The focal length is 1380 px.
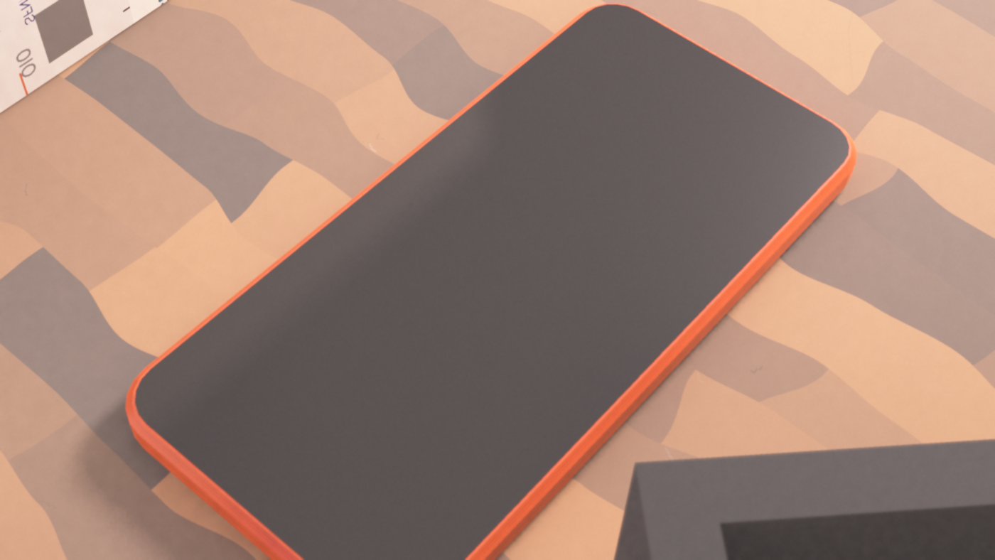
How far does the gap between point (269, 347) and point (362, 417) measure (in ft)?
0.079

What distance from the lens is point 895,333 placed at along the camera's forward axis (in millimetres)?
281

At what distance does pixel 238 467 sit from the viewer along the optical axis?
0.249m

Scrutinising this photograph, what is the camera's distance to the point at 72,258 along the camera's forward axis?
286mm

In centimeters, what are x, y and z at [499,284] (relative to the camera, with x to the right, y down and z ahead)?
(0.0, 0.1, 27.5)

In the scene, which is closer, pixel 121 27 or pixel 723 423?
pixel 723 423

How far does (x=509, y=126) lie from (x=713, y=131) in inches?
1.76

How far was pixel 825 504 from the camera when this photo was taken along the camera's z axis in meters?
0.173

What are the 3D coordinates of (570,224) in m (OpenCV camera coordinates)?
(0.015, -0.011, 0.285)

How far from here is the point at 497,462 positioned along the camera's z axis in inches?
9.88

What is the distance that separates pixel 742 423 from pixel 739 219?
0.045 m

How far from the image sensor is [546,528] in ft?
0.828

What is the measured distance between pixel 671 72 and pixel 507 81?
0.037 m

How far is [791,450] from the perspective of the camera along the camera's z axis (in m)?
0.264

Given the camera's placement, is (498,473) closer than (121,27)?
Yes

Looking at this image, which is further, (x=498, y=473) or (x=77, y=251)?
(x=77, y=251)

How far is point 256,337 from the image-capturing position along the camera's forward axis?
0.266m
